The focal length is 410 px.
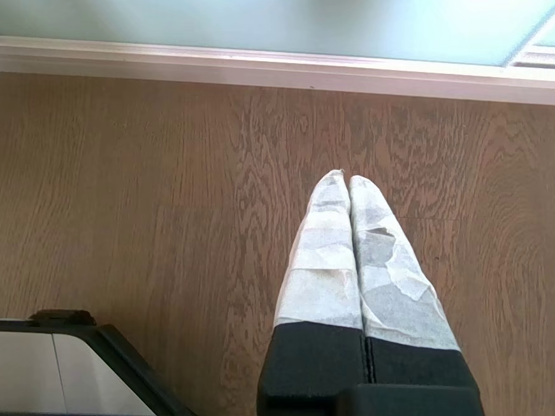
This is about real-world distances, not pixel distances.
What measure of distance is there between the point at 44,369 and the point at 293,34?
1.782 feet

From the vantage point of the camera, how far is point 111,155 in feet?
2.465

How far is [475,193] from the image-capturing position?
0.708 meters

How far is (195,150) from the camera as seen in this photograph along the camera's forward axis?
0.747m

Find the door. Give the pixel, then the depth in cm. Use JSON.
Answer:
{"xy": [216, 10], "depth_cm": 59.6}

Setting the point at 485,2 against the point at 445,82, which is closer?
the point at 485,2

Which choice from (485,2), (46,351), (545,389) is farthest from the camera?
(545,389)

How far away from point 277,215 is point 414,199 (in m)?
0.244

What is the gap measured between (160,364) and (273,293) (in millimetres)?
217

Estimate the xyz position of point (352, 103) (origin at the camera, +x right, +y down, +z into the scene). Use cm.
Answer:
(14.0, -19.3, 74.9)

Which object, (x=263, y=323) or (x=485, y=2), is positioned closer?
(x=485, y=2)

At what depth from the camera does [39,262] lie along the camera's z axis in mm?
720

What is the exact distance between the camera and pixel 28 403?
42.5 cm

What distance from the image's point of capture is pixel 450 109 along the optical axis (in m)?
0.737

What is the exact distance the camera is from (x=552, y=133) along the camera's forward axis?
722 mm

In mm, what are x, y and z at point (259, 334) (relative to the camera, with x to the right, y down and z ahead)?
(-30, 210, 683)

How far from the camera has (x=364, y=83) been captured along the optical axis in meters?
0.731

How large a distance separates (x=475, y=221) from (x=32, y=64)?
841 mm
